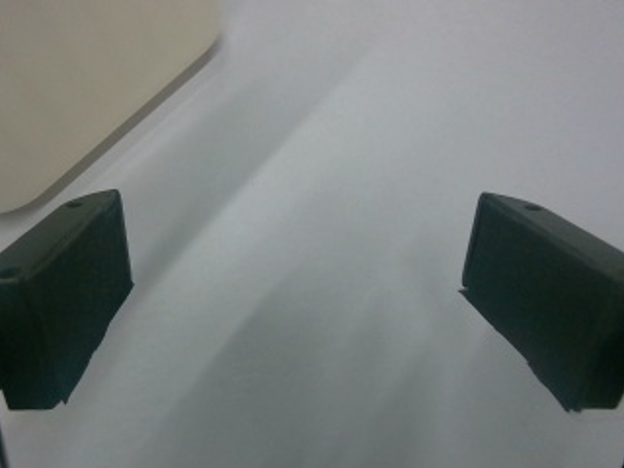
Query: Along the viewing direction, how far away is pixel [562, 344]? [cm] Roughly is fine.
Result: 8 centimetres
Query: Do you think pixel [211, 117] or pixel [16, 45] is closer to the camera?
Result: pixel [16, 45]
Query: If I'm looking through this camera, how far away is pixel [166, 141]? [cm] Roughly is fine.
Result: 16 centimetres
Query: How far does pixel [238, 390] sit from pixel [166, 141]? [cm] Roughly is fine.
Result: 10 centimetres
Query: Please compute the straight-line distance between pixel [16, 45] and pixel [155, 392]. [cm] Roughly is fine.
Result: 10 centimetres
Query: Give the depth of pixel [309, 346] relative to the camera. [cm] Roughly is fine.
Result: 12 centimetres
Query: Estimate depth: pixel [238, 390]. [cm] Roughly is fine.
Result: 12 centimetres
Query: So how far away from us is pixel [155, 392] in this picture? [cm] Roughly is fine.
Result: 12 centimetres
